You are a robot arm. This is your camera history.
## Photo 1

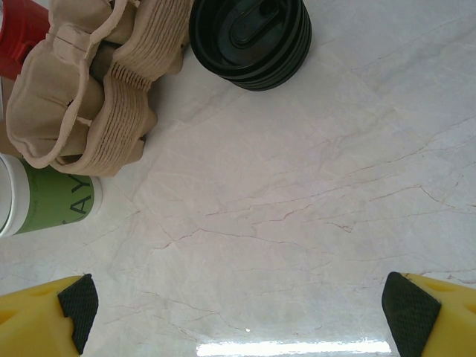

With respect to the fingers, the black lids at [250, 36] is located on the right.
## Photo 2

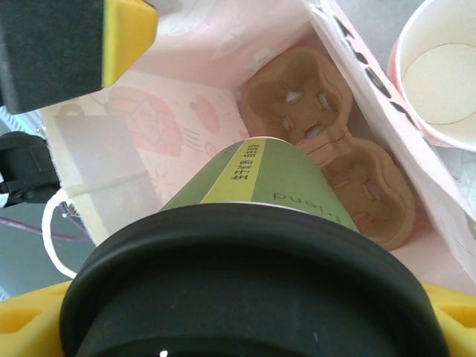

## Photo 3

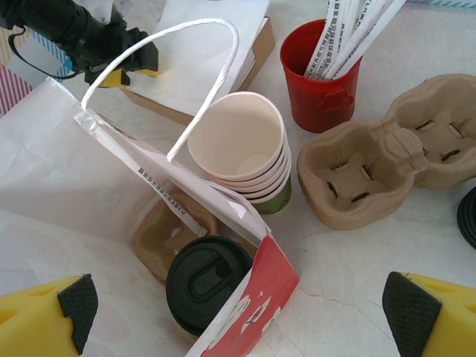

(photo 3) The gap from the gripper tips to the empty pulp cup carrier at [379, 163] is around 28.0 centimeters.
